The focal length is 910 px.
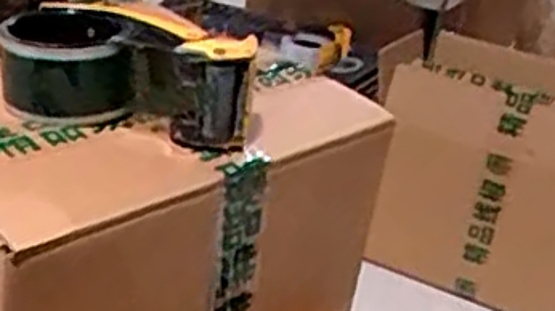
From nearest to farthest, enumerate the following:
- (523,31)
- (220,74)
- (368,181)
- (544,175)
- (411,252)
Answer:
(220,74)
(368,181)
(544,175)
(411,252)
(523,31)

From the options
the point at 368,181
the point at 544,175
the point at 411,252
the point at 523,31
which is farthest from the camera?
the point at 523,31

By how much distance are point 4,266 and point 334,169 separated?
14.79 inches

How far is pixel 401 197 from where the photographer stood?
4.643 ft

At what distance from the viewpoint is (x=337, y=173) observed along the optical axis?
0.79m

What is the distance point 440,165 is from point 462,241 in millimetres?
115

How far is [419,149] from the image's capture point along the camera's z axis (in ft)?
4.56

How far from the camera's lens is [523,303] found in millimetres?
1316

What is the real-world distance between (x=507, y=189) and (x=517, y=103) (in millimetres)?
121

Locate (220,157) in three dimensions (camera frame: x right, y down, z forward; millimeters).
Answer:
(-36, 2, 575)

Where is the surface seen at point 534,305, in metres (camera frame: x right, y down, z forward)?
(0.363, 0.212, 1.310)

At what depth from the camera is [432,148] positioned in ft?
4.51

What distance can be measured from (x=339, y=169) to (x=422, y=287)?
65.4 centimetres

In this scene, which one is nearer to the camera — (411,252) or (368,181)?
(368,181)

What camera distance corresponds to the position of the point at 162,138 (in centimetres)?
59.4

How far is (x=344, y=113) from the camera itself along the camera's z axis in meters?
0.76

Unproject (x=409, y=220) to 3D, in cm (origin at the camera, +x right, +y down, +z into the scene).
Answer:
(20.3, 10.0, 141.2)

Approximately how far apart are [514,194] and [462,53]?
0.747 ft

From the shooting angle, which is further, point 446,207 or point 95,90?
point 446,207

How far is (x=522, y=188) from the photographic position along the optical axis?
1.28 meters

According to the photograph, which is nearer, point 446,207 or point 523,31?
point 446,207

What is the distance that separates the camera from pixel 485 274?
134.1 centimetres

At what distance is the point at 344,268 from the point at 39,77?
0.34 meters
